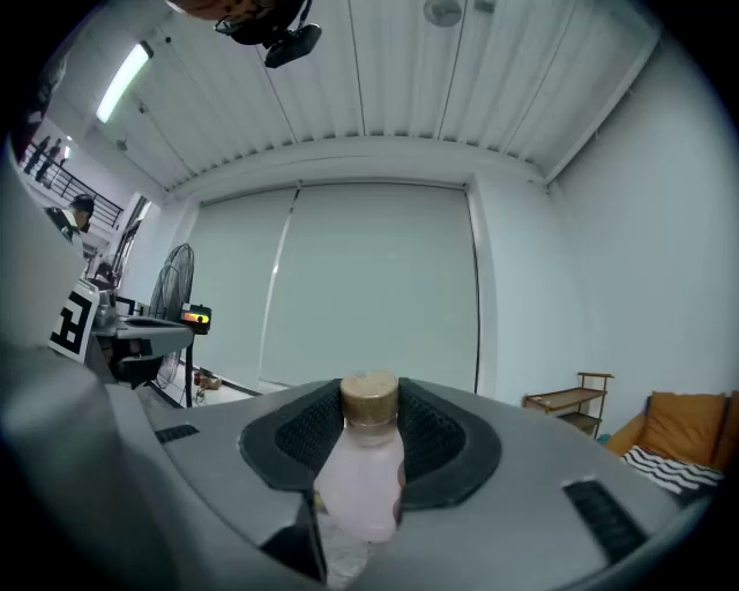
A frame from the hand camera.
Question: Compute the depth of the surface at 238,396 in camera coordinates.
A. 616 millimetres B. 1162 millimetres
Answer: B

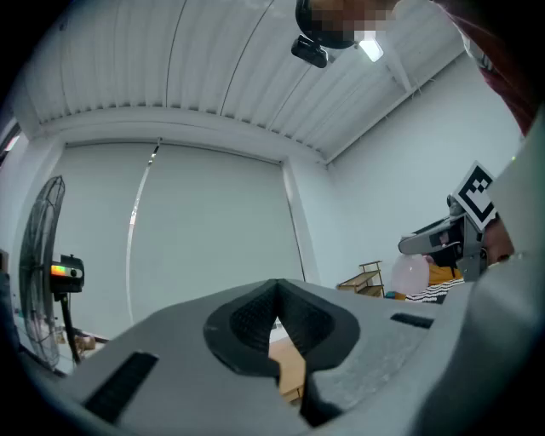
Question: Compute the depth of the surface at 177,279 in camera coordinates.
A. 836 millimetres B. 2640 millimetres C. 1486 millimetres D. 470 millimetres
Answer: A

